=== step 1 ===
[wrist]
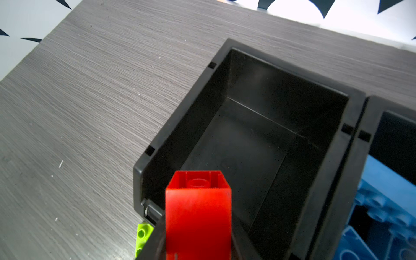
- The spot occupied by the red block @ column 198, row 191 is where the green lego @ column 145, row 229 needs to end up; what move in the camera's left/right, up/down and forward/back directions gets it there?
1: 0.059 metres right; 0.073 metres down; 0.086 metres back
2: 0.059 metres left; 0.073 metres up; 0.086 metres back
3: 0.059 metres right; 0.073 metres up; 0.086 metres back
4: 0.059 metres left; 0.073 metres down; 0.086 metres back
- 3
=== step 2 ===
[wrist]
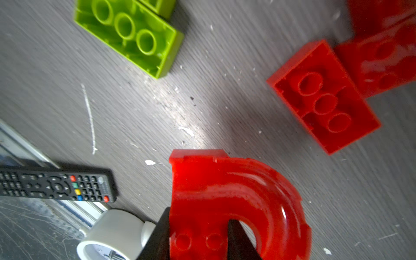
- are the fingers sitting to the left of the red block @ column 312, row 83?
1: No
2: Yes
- 2
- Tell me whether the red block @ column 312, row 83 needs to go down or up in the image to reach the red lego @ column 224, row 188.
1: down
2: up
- 1
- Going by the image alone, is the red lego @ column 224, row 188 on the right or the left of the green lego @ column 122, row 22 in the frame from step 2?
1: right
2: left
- 1
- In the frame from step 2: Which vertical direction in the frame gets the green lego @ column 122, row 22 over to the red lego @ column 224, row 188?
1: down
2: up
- 1
